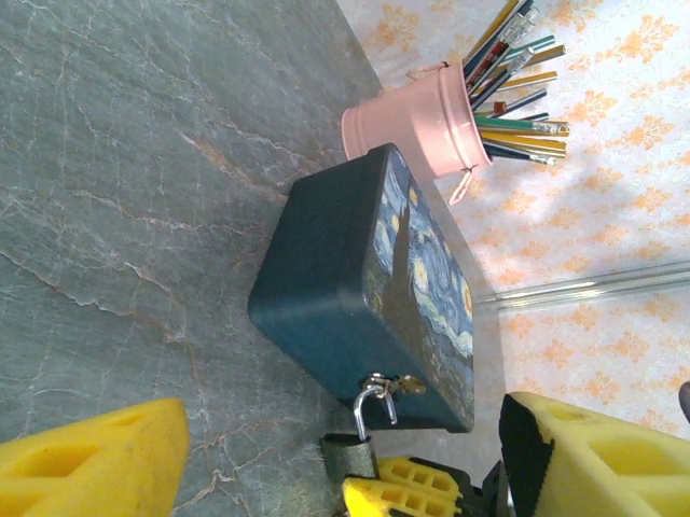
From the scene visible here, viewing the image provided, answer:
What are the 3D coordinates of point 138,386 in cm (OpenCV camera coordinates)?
(-8.1, 5.1, 16.9)

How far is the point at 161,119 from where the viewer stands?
20.8 centimetres

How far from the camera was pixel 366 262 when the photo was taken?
203 millimetres

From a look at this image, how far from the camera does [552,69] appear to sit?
1.700 ft

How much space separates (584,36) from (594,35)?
0.035 ft

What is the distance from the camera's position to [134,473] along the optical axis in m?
0.072

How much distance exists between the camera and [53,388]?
14.3 centimetres

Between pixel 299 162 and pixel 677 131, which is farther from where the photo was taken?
pixel 677 131

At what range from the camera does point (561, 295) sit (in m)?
0.865

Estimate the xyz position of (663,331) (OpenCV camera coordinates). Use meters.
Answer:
(0.583, 0.129, 0.756)

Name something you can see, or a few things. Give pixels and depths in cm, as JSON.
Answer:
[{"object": "padlock", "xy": [350, 452], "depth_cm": 25.0}, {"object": "pink cup", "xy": [421, 124], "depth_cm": 35.2}]

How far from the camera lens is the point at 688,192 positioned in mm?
650

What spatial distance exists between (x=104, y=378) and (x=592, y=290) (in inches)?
35.47

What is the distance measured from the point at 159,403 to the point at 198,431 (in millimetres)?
117

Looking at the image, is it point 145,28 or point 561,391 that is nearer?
point 145,28

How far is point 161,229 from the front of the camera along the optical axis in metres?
0.194

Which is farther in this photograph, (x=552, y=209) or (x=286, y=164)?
(x=552, y=209)

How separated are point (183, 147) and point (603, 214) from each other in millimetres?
719
